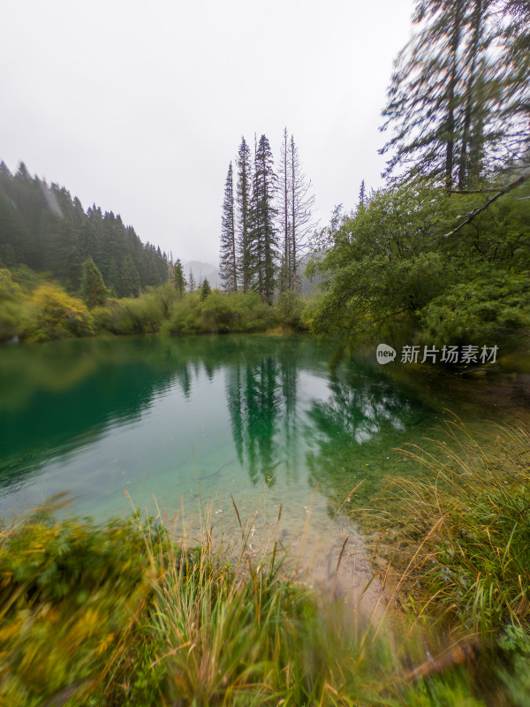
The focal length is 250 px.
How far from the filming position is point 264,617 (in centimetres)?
139

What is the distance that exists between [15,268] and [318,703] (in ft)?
126

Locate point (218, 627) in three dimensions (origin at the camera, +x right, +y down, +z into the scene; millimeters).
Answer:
(-212, 1250, 1146)

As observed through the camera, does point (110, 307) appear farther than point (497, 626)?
Yes

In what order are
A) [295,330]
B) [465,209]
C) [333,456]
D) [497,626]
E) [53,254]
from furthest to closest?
[53,254] > [295,330] > [465,209] > [333,456] > [497,626]

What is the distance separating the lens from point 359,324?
29.3 feet

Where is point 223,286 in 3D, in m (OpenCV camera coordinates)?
(-5.13, -8.34, 31.31)

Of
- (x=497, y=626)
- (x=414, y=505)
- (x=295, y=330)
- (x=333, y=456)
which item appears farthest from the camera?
(x=295, y=330)

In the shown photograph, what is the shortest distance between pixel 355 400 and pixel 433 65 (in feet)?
33.8

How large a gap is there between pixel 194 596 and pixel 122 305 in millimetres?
28789

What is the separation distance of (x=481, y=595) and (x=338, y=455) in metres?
3.28

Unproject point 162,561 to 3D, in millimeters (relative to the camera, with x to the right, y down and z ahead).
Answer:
(-636, 1286, 1549)

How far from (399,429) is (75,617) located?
19.2ft

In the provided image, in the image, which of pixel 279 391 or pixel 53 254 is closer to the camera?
pixel 279 391

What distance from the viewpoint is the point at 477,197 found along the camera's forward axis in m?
6.54

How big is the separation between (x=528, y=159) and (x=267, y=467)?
21.1ft

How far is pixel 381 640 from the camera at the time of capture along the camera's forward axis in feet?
4.26

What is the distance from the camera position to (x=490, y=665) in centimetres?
113

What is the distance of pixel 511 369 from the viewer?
679 centimetres

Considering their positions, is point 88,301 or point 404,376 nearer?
point 404,376

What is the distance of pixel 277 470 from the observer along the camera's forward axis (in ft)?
14.1

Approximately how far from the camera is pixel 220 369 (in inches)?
455

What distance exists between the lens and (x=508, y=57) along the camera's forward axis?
3.79 metres
